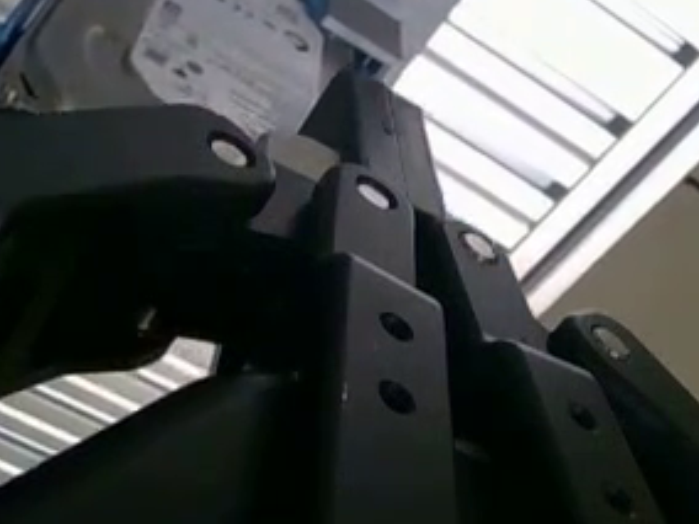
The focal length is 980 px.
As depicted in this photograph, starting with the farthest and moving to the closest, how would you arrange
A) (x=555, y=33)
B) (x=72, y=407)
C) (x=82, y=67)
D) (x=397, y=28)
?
(x=72, y=407) → (x=555, y=33) → (x=397, y=28) → (x=82, y=67)

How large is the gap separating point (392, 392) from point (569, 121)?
0.335 metres

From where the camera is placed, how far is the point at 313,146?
0.136m

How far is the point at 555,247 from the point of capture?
0.444 m

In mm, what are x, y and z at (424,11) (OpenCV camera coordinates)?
(29, -95, 362)

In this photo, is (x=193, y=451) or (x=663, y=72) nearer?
(x=193, y=451)

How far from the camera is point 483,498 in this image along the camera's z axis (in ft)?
0.298

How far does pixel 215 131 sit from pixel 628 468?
2.27 inches

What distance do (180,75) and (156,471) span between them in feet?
0.678

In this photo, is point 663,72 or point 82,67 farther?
point 663,72

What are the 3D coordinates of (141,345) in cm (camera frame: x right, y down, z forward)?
(-2.2, 0.9, 10.6)

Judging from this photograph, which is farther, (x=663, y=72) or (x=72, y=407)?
(x=72, y=407)

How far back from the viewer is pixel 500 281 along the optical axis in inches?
4.73

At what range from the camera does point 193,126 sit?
0.365 ft

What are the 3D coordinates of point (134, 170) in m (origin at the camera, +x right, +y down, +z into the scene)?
(-0.022, -0.009, 0.098)

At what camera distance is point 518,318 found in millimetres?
114

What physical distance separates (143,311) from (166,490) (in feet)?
0.123

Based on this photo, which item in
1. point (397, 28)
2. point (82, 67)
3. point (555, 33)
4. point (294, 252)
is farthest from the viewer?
point (555, 33)

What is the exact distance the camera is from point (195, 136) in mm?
109

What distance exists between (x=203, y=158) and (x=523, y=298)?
0.043m

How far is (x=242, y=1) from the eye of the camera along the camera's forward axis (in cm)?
32.0

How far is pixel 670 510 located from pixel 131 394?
1.386 ft

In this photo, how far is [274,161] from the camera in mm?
125
